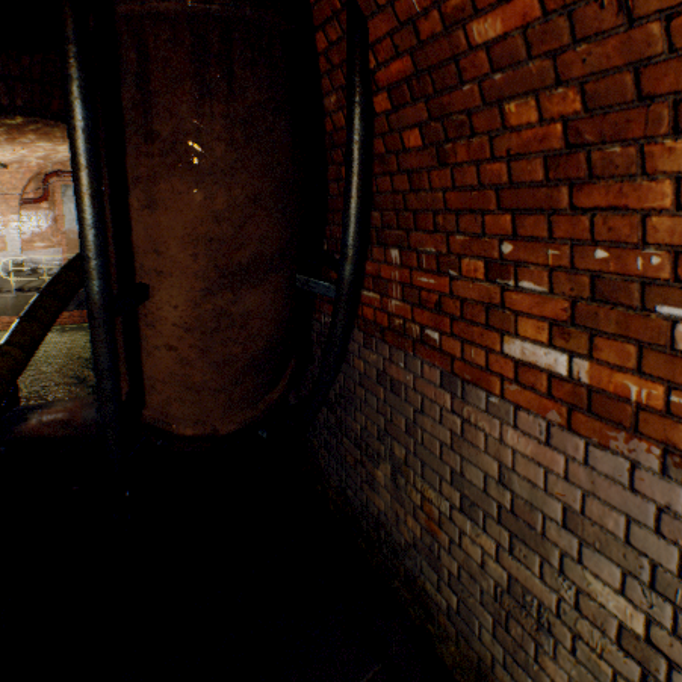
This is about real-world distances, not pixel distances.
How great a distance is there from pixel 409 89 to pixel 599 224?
0.98 m

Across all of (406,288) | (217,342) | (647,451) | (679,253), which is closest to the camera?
(679,253)

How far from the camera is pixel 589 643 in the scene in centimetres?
180

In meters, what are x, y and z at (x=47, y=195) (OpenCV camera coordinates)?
(-11.16, -5.57, 17.67)

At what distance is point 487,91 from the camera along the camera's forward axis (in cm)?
158

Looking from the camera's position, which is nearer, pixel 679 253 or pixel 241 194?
pixel 679 253

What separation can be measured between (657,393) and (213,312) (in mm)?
1665

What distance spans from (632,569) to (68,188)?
69.0 feet

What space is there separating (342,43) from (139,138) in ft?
3.34

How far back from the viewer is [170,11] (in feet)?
5.47

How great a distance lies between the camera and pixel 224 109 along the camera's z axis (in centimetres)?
180

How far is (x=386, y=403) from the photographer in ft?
9.45

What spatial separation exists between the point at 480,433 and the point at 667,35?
1.54m

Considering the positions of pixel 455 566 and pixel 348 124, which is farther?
pixel 455 566

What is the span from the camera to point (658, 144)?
1.19m

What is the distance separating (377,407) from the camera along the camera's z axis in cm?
300

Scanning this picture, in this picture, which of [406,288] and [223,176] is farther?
[406,288]

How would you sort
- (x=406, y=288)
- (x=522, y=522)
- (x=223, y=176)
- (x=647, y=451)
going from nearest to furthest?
1. (x=647, y=451)
2. (x=223, y=176)
3. (x=522, y=522)
4. (x=406, y=288)

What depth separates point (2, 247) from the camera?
57.8ft

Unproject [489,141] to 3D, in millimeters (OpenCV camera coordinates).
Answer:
(528, -718, 1673)

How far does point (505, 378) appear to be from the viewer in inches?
76.3

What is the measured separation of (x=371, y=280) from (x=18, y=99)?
16.6 ft

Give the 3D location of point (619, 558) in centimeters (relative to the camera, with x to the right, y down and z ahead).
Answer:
(88, 67, 163)
